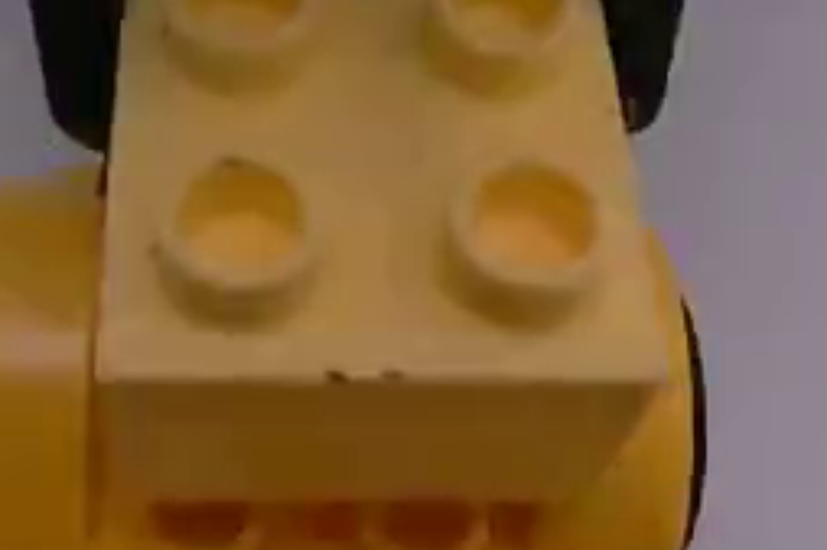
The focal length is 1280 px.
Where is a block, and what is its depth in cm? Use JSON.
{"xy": [379, 291], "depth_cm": 7.7}
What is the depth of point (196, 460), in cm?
8.2
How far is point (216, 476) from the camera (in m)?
0.084
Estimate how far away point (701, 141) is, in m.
0.157
